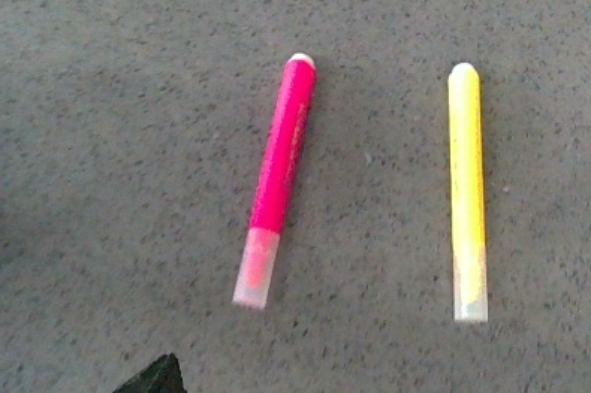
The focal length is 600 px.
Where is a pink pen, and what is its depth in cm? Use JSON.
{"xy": [286, 136], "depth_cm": 29.6}
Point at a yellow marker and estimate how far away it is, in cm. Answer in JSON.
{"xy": [463, 81], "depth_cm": 30.6}
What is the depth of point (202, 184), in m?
0.303
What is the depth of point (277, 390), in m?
0.272
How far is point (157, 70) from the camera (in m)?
0.324
